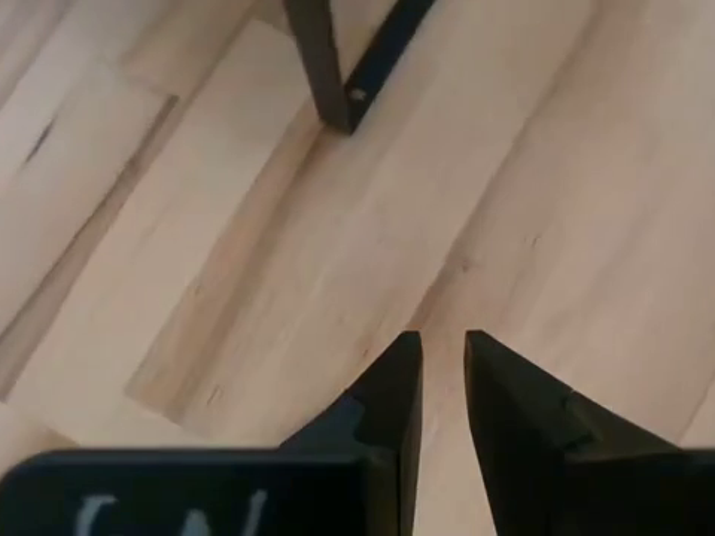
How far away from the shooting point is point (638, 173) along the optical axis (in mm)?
218

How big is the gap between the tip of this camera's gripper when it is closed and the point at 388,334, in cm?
11.1

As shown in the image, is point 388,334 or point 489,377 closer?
point 489,377

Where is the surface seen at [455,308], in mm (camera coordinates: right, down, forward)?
(45, 19, 218)

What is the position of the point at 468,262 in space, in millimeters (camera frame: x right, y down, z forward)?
(51, -2, 219)

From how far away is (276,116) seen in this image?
22.5 centimetres

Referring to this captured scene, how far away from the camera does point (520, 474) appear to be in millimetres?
67

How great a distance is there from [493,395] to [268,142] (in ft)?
0.585

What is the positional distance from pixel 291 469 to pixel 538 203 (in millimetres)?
210

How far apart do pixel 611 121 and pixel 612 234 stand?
0.055 metres

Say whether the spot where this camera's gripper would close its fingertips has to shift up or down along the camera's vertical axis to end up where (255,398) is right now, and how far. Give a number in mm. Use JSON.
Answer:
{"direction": "down", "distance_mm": 38}

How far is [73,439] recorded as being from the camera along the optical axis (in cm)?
22.0

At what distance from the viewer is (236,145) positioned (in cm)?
22.5

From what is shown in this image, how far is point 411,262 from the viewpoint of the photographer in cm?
21.9

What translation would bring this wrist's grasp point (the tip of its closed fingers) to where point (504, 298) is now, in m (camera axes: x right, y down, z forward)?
(0.048, -0.006, 0.109)

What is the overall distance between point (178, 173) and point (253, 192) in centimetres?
3.5

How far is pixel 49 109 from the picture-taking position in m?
0.229

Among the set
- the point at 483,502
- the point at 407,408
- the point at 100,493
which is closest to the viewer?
the point at 100,493

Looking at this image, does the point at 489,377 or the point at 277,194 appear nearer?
the point at 489,377

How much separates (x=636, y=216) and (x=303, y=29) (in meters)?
0.173

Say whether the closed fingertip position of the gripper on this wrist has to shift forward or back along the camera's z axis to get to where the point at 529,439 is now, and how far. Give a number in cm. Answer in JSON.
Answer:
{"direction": "back", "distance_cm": 4.5}

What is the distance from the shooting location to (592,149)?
0.219m

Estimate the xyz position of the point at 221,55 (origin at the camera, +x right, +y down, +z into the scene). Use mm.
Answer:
(-62, -98, 228)

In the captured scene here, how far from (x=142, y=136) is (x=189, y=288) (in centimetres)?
7.2

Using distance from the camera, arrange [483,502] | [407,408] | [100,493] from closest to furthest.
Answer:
[100,493], [407,408], [483,502]

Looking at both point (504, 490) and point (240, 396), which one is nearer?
point (504, 490)

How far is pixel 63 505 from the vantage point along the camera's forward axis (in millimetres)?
37
